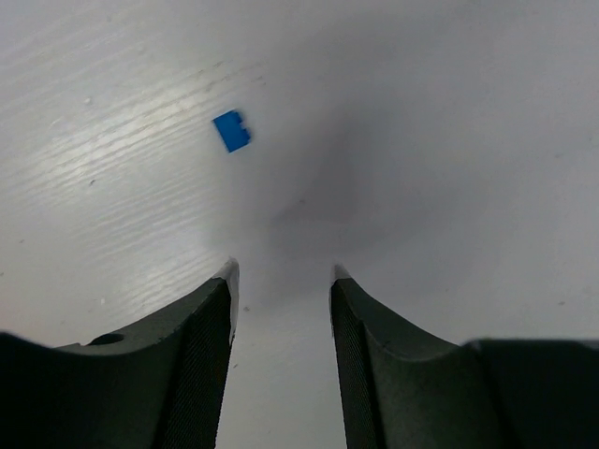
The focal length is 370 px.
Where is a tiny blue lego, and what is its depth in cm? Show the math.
Pixel: (236, 136)
Edge pixels: (224, 113), (241, 147)
Apparent size = sqrt((241 - 224)^2 + (147 - 113)^2) = 38 px
Real size ≈ 1.6 cm
Depth = focal length * real size / apparent size = 370 * 1.6 / 38 = 15.6 cm
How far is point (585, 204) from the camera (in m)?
0.195
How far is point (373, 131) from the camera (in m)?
0.171
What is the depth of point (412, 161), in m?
0.177
